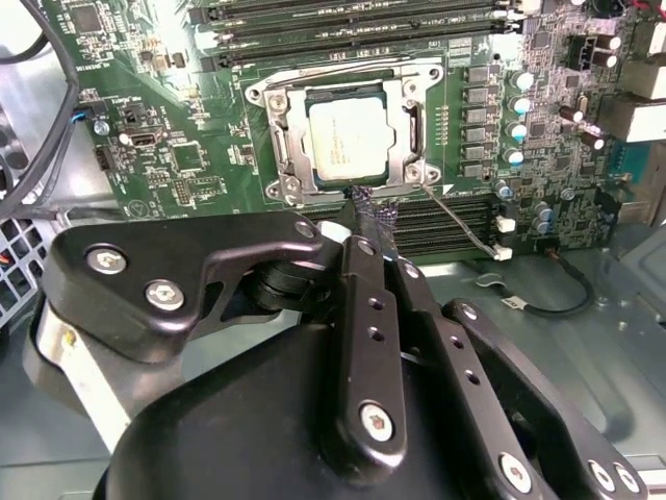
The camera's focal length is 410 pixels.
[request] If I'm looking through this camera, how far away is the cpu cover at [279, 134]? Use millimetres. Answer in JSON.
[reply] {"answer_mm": 222}
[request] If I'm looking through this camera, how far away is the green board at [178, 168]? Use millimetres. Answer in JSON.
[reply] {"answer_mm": 238}
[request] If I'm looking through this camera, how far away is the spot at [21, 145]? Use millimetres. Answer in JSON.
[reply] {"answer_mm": 246}
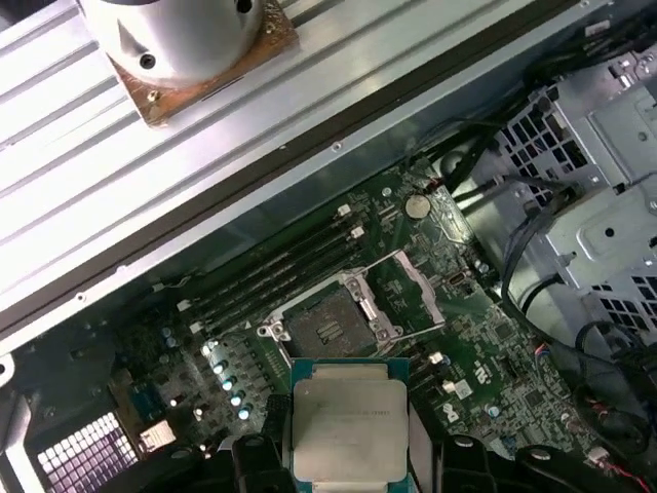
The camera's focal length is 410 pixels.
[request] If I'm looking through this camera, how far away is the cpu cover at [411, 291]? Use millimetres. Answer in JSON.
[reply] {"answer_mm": 333}
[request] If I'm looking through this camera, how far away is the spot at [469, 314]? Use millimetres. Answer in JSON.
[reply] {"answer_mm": 331}
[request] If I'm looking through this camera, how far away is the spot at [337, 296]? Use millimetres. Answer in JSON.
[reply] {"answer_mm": 329}
